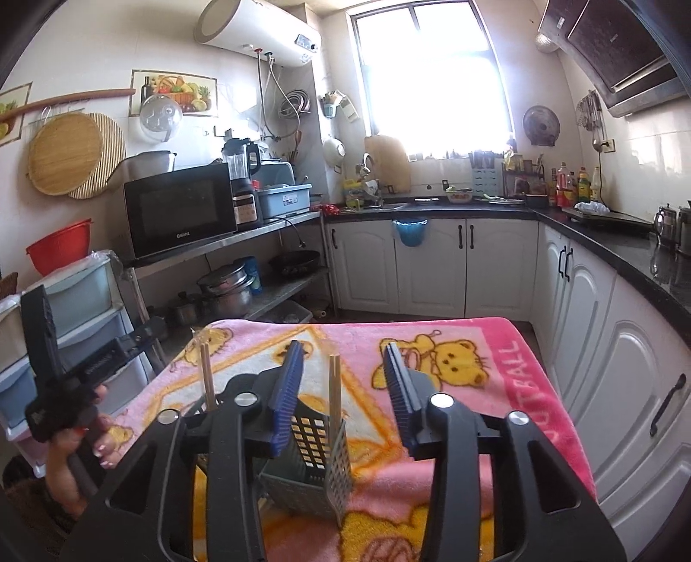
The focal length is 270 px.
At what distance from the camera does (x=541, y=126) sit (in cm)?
118.1

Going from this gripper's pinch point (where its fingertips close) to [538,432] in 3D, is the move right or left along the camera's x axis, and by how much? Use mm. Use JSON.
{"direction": "right", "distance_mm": 58}

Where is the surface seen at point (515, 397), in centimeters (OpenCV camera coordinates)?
(26.9, 17.5, 32.2)

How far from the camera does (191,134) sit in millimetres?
1080

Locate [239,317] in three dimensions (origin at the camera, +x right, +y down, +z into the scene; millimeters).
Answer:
(-443, 141, 1075)

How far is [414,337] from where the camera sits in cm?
54.5

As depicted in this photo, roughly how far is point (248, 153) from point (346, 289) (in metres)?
1.04

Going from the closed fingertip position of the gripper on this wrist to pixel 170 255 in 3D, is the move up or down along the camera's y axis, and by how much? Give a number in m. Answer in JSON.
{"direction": "up", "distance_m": 0.133}

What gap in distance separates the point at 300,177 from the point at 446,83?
138.9 cm

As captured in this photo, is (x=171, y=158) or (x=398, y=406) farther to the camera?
(x=171, y=158)

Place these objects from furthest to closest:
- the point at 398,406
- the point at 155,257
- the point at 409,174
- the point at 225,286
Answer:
the point at 409,174
the point at 225,286
the point at 155,257
the point at 398,406

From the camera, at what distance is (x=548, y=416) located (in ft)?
0.87

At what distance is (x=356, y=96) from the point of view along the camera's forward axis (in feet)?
5.70

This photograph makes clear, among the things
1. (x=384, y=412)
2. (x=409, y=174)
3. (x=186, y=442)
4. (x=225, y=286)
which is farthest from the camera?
(x=409, y=174)

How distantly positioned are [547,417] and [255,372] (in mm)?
528

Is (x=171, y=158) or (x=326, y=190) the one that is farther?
(x=326, y=190)

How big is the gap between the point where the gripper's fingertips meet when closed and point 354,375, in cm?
34.9

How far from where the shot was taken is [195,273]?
1.22 meters

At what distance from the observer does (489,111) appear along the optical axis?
1433 millimetres

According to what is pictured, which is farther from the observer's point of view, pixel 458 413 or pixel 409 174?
pixel 409 174

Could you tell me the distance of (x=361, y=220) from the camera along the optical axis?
1.51 metres

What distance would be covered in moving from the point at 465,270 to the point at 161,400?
143.2 centimetres

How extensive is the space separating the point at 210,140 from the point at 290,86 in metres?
0.85

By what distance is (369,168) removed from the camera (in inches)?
64.32

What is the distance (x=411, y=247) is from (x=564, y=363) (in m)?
1.00

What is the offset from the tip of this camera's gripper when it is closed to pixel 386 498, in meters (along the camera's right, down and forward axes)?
(0.048, 0.206, 0.097)

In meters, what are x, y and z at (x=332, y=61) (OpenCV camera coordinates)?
(-0.087, -1.887, 1.656)
